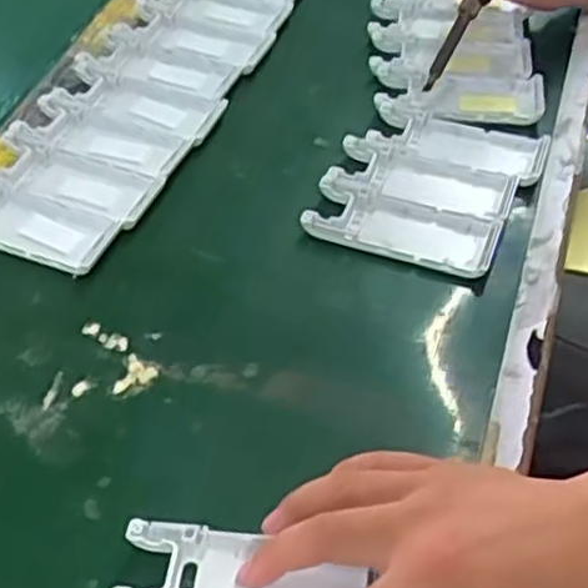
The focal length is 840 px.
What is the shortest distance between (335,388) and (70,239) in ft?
0.572

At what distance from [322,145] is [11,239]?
191mm

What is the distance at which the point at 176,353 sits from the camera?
0.430m

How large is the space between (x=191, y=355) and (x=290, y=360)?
0.050 m

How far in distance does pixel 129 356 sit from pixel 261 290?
8.0cm

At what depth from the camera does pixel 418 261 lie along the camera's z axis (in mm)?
457

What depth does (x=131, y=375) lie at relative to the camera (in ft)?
1.373

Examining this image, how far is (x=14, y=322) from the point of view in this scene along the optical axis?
443 mm

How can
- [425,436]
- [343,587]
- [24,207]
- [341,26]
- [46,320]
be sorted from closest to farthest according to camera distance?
[343,587] → [425,436] → [46,320] → [24,207] → [341,26]

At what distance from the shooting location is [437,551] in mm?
291

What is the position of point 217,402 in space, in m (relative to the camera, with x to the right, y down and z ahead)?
(-0.036, 0.052, 0.406)

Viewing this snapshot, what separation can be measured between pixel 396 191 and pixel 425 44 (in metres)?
0.146

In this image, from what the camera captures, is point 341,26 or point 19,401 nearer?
point 19,401

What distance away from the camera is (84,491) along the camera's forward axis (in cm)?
37.6

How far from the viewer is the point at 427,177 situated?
50.1cm

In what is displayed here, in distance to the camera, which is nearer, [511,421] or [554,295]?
[511,421]

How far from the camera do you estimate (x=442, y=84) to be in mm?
545

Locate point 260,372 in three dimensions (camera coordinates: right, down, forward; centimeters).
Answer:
(-1.7, 3.9, 41.9)

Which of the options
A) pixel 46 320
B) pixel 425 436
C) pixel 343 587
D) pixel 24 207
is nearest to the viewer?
pixel 343 587

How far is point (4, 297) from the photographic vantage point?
0.453m

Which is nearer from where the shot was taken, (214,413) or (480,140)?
(214,413)

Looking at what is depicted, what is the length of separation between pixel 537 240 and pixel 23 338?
0.280m

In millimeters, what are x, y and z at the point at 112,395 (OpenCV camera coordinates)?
(-87, 49, 412)
